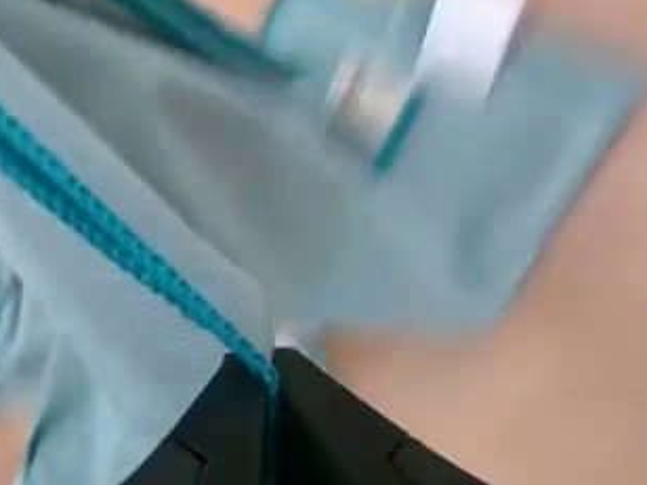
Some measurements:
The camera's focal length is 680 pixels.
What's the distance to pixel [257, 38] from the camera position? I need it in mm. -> 351 millimeters from the camera.
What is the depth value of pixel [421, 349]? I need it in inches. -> Its depth is about 12.8 inches.
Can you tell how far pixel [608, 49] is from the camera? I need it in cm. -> That's 29.4 centimeters.
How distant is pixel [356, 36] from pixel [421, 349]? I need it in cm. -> Straight line: 15.0 centimeters.
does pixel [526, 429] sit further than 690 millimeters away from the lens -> nope
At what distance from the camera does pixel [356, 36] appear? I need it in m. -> Close to 0.333 meters.
